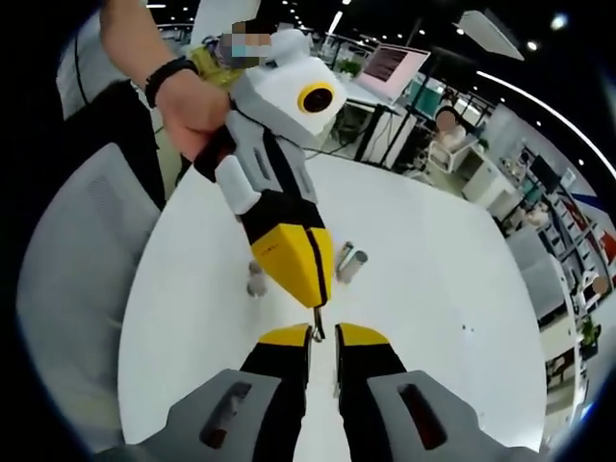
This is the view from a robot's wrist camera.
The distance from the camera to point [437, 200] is 59.1 centimetres.
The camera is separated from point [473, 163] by 266.3 centimetres.
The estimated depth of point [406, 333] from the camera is 27.7 centimetres.
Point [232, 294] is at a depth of 24.7 centimetres.
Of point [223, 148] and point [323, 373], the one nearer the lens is point [223, 148].
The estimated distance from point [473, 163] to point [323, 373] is 392.7 centimetres.
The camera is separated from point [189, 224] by 28.8 centimetres.
